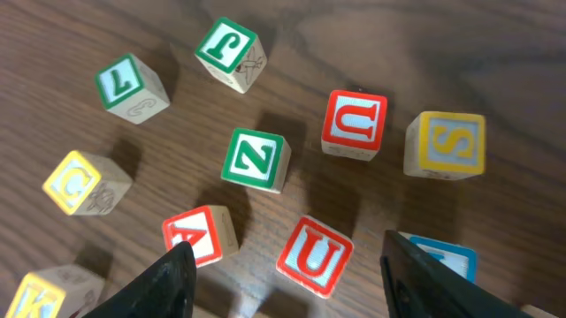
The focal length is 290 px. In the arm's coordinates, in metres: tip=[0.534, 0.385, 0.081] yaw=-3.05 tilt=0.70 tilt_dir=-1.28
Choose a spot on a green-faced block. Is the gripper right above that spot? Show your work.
Green-faced block: at (258, 155)
Going straight down, the gripper lands at: (296, 253)
Error right in the image ~ -0.020 m
Error up in the image ~ 0.050 m
Image right, in the arm's axes = (cos(yaw), sin(yaw)) = (cos(-3.05), sin(-3.05)) = (-0.996, -0.091)
Image up, in the arm's axes = (-sin(yaw), cos(yaw)) = (0.091, -0.996)
Move = error right * image right + error up * image up = -0.020 * (-0.996, -0.091) + 0.050 * (0.091, -0.996) = (0.024, -0.048) m
Target = tip + move = (0.534, 0.385) + (0.024, -0.048) = (0.558, 0.337) m
Distance to move = sqrt(0.024**2 + (-0.048)**2) = 0.054 m
Lined up (within 0.02 m)? 0.054 >= 0.02, so no
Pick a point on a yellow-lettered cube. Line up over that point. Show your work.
Yellow-lettered cube: at (87, 185)
Going straight down, the gripper lands at: (296, 253)
Error right in the image ~ -0.125 m
Error up in the image ~ 0.036 m
Image right, in the arm's axes = (cos(yaw), sin(yaw)) = (cos(-3.05), sin(-3.05)) = (-0.996, -0.091)
Image up, in the arm's axes = (-sin(yaw), cos(yaw)) = (0.091, -0.996)
Move = error right * image right + error up * image up = -0.125 * (-0.996, -0.091) + 0.036 * (0.091, -0.996) = (0.128, -0.024) m
Target = tip + move = (0.534, 0.385) + (0.128, -0.024) = (0.662, 0.361) m
Distance to move = sqrt(0.128**2 + (-0.024)**2) = 0.130 m
Already lined up (within 0.02 m)? 0.130 >= 0.02, so no
